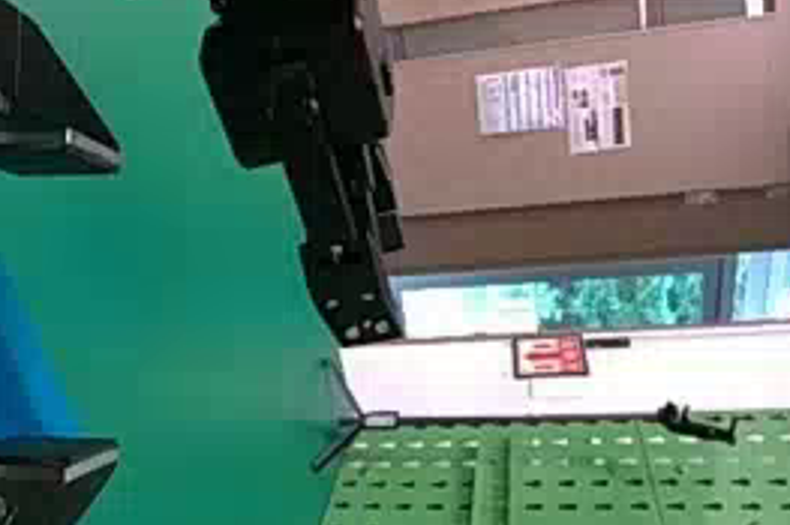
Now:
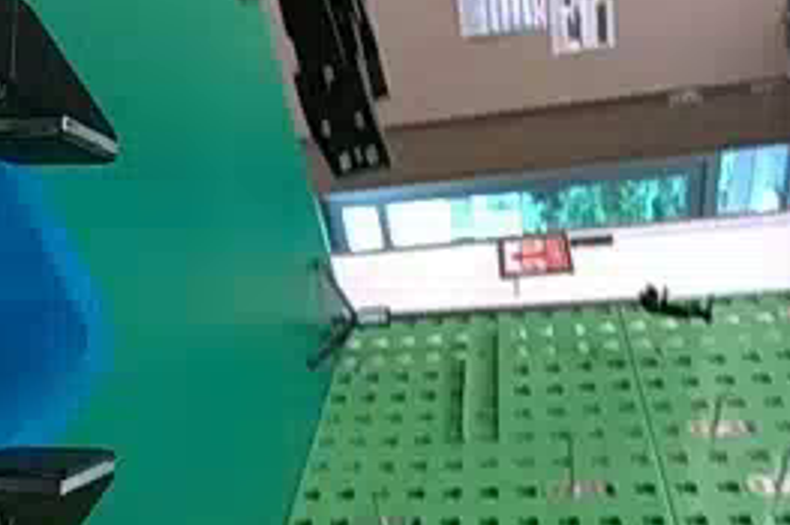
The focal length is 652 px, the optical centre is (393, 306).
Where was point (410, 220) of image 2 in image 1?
[423, 306]
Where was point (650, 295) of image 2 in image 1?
[669, 411]
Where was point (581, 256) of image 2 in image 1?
[596, 358]
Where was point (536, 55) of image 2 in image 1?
[553, 152]
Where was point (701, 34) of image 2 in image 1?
[716, 139]
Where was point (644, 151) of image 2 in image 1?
[660, 249]
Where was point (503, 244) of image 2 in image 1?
[516, 342]
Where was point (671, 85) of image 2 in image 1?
[687, 187]
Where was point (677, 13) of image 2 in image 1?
[692, 119]
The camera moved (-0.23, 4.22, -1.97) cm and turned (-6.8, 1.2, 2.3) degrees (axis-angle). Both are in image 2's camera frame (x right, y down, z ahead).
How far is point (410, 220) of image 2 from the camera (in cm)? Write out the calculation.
Same point in image 1: (423, 306)
Lens distortion: small
Without the rotation = (423, 306) rotated by (6.8, -1.2, -2.3) degrees = (408, 227)
Shift in y = 227 − 220 = 7 px, too small to triangulate
Depth by eye ≈ 327.3 cm
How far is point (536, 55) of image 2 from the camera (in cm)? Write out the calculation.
Same point in image 1: (553, 152)
Lens distortion: small
Without the rotation = (553, 152) rotated by (6.8, -1.2, -2.3) degrees = (536, 62)
Shift in y = 62 − 55 = 7 px, too small to triangulate
Depth by eye ≈ 239.4 cm
